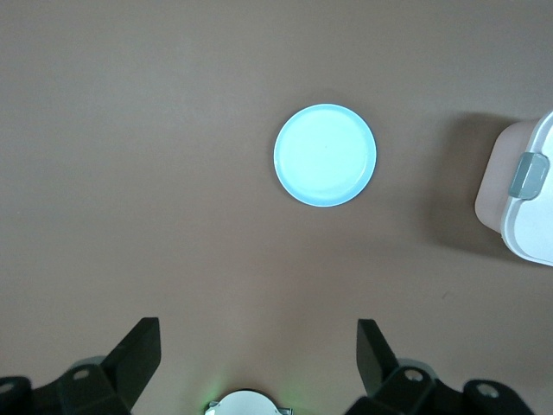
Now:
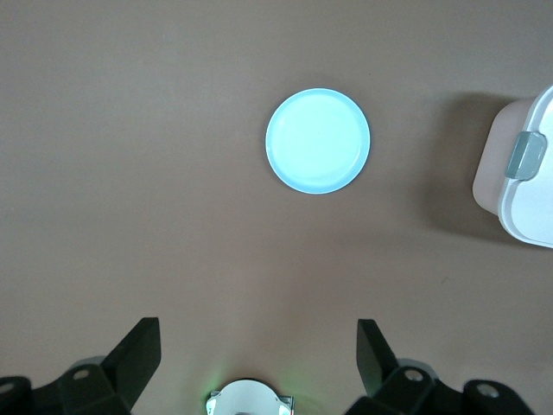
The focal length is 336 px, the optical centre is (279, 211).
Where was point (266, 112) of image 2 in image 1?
[275, 126]
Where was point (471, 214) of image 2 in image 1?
[473, 231]
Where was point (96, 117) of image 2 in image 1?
[107, 125]
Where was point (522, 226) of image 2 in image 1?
[524, 245]
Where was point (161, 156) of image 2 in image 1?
[169, 165]
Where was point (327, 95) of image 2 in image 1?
[336, 111]
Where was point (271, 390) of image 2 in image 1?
[270, 401]
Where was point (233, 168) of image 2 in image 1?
[241, 179]
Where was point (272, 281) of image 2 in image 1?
[275, 292]
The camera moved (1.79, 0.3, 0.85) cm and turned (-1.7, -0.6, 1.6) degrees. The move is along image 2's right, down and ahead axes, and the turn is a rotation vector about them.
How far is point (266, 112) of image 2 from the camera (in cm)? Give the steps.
In image 1: (275, 126)
Lens distortion: small
Without the rotation = (275, 126) rotated by (1.7, 0.6, -1.6) degrees = (276, 115)
Parallax in x = 276 − 266 = 10 px
Pixels from centre = 276 − 279 = -3 px
Depth = (focal length × move right − pixels from centre × move ahead) ÷ parallax = (336 × 1.79 − (-3) × 0.85) ÷ 10 = (601.44 − (-2.55)) ÷ 10 = 603.99 ÷ 10 = 60.4 cm
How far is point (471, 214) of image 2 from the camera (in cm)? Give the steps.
In image 1: (473, 231)
Lens distortion: small
Without the rotation = (473, 231) rotated by (1.7, 0.6, -1.6) degrees = (478, 216)
Parallax in x = 478 − 471 = 7 px, too small to triangulate
Depth ≈ 63.1 cm
